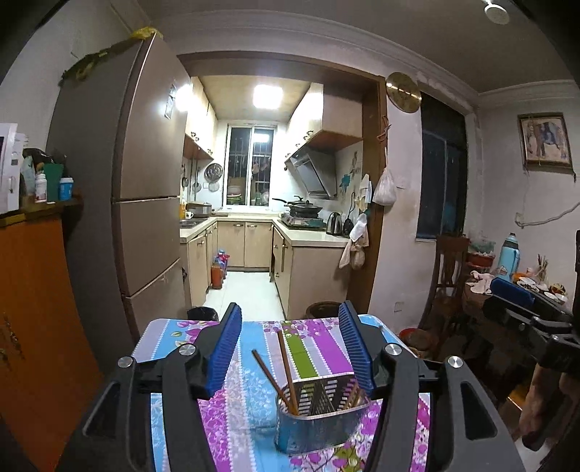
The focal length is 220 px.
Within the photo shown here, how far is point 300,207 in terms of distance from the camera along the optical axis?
2.24m

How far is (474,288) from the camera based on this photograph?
0.91 metres

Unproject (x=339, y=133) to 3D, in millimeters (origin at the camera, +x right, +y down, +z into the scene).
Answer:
(391, -887, 1563)

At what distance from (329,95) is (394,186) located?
0.88 meters

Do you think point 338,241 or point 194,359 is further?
point 338,241

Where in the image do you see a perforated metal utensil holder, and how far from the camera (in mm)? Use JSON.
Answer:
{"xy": [319, 421], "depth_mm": 224}

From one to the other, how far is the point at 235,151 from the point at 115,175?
9.865ft

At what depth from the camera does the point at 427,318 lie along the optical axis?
169.1 cm

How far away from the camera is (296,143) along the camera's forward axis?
92.95 inches

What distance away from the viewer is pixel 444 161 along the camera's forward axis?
1558 mm

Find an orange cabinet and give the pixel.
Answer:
(33, 301)

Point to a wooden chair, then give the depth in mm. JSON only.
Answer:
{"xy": [446, 276], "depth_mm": 1626}

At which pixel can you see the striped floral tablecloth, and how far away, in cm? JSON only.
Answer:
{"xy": [305, 349], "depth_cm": 55.7}

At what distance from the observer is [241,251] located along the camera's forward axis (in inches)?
121.79

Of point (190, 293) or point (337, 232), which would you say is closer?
point (190, 293)

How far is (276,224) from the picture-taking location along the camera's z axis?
100.14 inches

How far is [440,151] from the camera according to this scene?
1.53 m

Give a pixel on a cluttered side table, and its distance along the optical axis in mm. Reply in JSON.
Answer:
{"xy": [477, 300], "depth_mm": 803}

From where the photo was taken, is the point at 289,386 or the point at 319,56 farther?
the point at 319,56

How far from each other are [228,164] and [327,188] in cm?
186.1

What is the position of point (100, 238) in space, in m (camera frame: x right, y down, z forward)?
(-0.676, -0.032, 0.588)

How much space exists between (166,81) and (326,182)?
1.81 m

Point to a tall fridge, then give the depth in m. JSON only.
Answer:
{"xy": [145, 203], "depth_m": 0.736}
